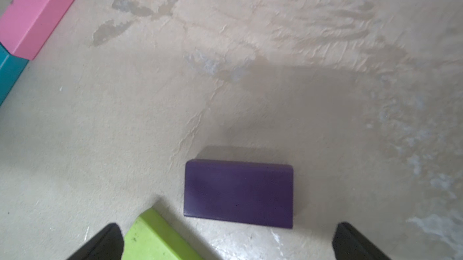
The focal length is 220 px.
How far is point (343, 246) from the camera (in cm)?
9.0
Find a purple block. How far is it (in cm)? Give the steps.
Position in the image: (241, 192)
Edges: (184, 190), (292, 196)
Span in the image = √((292 - 184)² + (196 - 190)²) = 108 px
True span ≈ 6.0 cm
Depth = focal length · true span / span in the image = 220 · 6.0 / 108 = 12.2 cm
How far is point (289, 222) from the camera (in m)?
0.116
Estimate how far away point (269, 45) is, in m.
0.139
